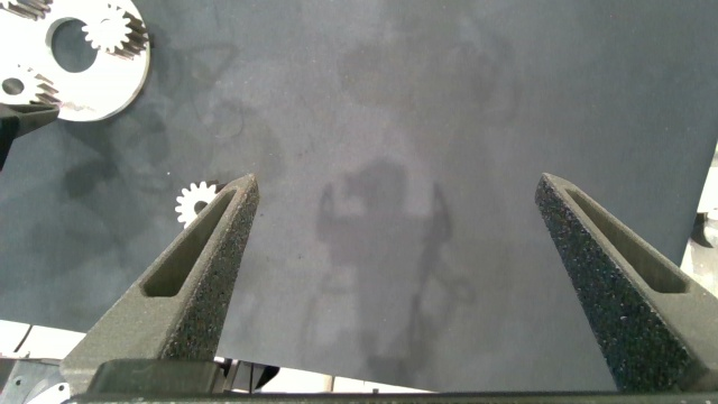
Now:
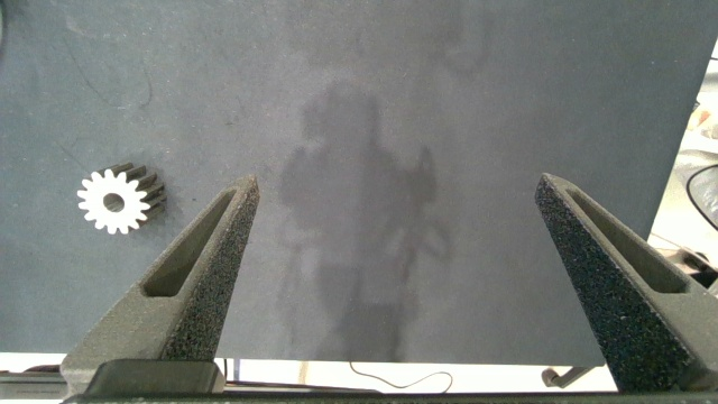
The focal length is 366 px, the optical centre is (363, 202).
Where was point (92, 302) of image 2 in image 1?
hidden
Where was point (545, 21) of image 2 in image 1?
[569, 90]
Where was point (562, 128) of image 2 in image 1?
[585, 180]
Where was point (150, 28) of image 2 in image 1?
[251, 78]
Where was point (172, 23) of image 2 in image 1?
[267, 75]
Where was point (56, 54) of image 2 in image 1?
[180, 94]
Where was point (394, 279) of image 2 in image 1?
[425, 305]
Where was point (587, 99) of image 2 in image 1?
[607, 156]
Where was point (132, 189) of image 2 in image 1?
hidden
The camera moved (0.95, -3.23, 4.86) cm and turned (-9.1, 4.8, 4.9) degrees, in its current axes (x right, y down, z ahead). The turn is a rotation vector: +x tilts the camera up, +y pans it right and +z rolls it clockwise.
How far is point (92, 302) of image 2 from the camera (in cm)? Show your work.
Same point in image 1: hidden, so can't triangulate
Depth by eye ≈ 32.4 cm
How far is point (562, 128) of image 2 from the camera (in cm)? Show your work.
Same point in image 1: (585, 180)
Lens distortion: small
With the camera's turn undone = (585, 180) rotated by (9.1, -4.8, -4.9) degrees = (545, 106)
Disparity in y = 106 − 128 = -22 px
Pixels from centre = 106 − 202 = -96 px
Depth = (focal length × move down − pixels from centre × move ahead) ÷ disparity = (366 × (-3.23) − (-96) × 4.86) ÷ (-22) = (-1182.18 − (-466.56)) ÷ (-22) = -715.62 ÷ (-22) = 32.5 cm
